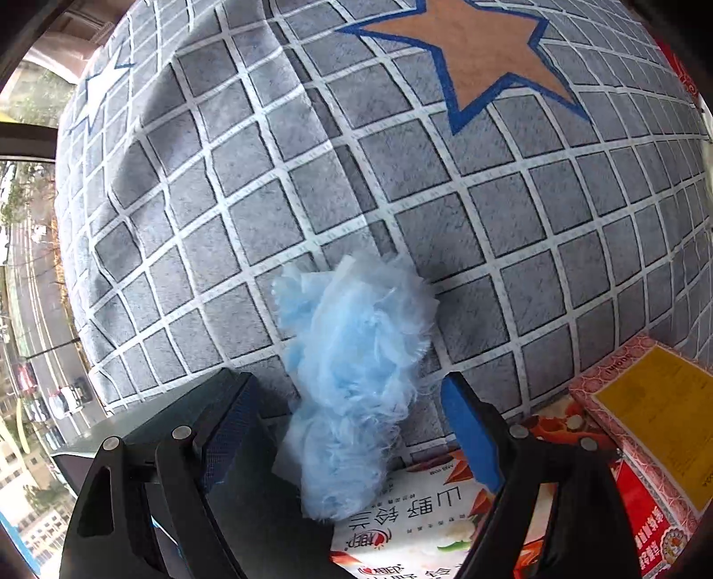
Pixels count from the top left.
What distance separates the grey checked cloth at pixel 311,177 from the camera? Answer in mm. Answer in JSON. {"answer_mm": 124}
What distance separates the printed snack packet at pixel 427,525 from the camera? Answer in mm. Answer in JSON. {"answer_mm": 93}
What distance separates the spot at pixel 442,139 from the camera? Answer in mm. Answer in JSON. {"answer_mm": 111}
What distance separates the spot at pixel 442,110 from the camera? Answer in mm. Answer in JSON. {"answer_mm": 108}
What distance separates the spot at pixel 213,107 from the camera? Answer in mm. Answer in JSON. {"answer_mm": 123}
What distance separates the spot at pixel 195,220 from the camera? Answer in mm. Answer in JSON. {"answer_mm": 138}
